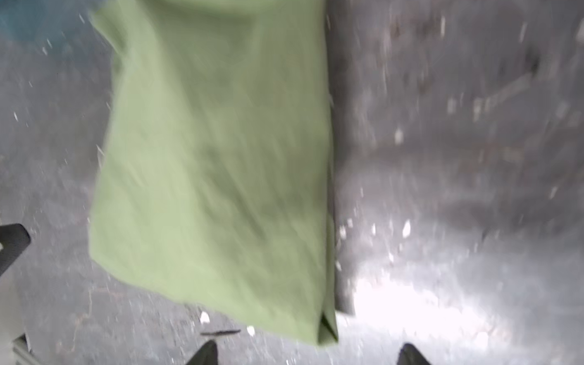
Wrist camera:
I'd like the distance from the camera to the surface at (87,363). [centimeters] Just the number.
38.3

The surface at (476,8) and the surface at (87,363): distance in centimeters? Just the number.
53.2

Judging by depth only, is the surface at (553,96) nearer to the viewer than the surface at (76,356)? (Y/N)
Y

